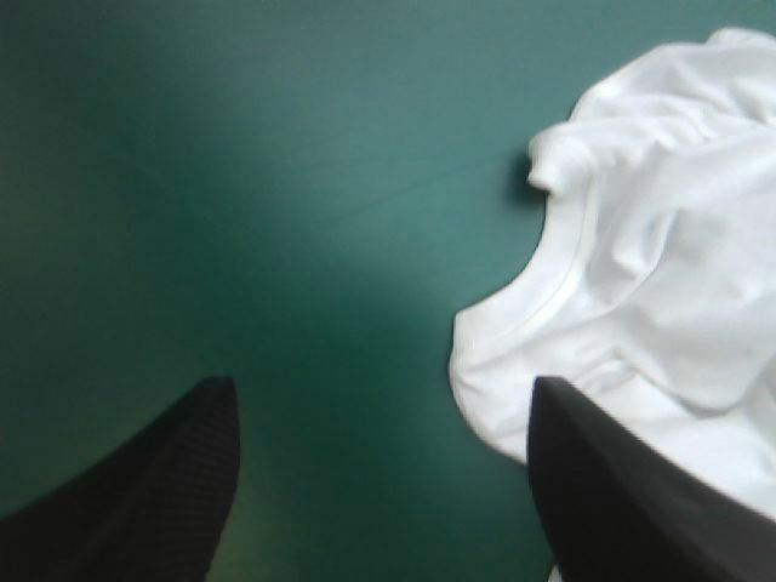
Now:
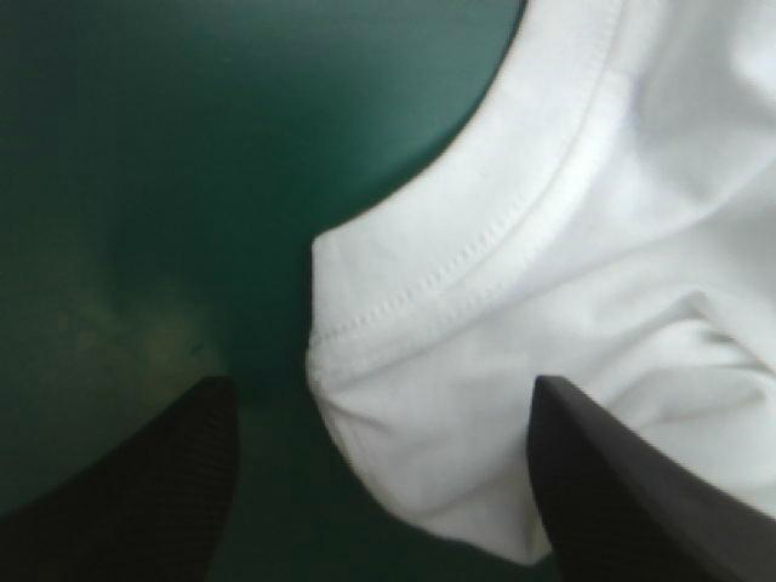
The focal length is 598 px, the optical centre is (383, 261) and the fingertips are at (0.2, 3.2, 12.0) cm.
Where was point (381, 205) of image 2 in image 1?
[483, 300]
